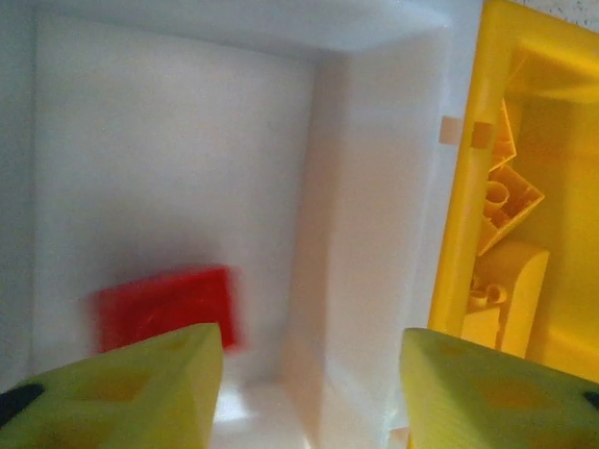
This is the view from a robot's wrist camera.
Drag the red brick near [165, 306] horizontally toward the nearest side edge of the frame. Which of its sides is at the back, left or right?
right
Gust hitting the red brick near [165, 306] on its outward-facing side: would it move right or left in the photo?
right
